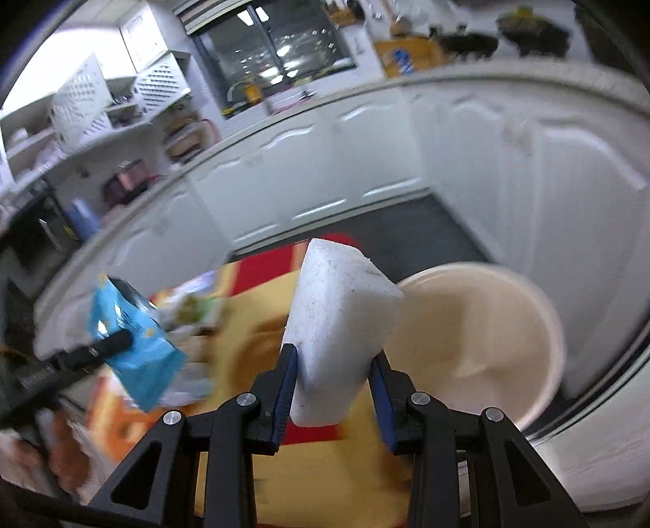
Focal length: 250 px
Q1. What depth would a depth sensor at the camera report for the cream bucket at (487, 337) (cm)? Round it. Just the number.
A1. 39

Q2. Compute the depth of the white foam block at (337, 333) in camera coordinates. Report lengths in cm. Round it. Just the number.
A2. 10

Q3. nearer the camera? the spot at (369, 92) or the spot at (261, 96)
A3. spot at (369, 92)

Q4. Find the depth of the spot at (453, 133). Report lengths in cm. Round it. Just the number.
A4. 73

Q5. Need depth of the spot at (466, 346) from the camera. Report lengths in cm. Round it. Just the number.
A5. 44

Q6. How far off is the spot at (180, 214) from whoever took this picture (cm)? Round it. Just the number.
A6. 121

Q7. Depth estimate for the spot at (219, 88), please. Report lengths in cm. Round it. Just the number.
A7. 139

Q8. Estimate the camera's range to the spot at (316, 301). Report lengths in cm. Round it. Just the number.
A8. 11

